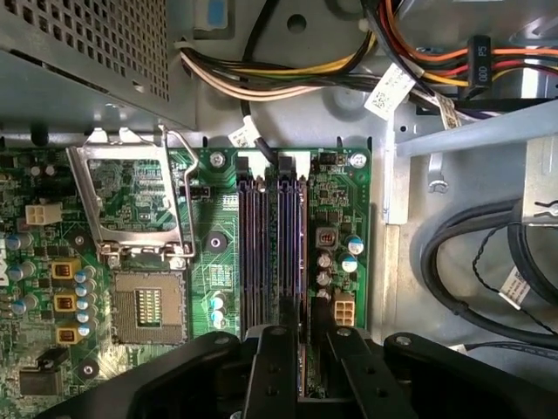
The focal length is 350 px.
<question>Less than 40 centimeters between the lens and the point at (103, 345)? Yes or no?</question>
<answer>yes</answer>
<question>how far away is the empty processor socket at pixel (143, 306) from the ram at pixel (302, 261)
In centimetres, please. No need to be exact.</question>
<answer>approximately 9 centimeters</answer>
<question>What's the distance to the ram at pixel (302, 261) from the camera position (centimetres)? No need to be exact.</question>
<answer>approximately 17 centimeters</answer>
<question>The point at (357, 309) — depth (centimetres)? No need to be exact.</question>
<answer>approximately 18 centimeters</answer>
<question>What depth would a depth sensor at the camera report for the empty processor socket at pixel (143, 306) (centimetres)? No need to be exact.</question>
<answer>approximately 19 centimeters</answer>
